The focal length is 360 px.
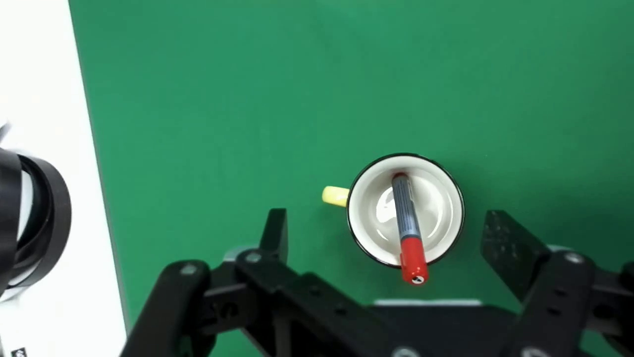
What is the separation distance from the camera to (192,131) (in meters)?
0.464

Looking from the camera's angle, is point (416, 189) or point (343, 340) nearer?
point (343, 340)

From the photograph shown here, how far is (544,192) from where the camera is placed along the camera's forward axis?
0.345m

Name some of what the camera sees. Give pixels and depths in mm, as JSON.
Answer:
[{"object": "cup", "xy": [364, 218], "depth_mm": 338}]

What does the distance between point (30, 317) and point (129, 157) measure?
0.265 m

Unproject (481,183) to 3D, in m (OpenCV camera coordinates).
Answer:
(0.162, 0.003, 0.361)

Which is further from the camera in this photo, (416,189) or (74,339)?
(74,339)

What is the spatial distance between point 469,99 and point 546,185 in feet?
0.362

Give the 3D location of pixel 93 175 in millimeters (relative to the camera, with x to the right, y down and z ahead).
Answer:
(-310, -6, 501)

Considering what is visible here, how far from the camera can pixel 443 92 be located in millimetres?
381

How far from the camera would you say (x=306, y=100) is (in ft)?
1.390

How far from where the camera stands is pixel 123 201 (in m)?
0.482

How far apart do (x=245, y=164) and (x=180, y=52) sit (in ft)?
0.604

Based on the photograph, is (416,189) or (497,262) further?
(416,189)

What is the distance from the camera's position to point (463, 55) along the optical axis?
0.380 meters

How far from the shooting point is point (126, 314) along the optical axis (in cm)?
46.3

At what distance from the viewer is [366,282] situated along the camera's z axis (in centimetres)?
38.2

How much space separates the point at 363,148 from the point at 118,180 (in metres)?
0.333
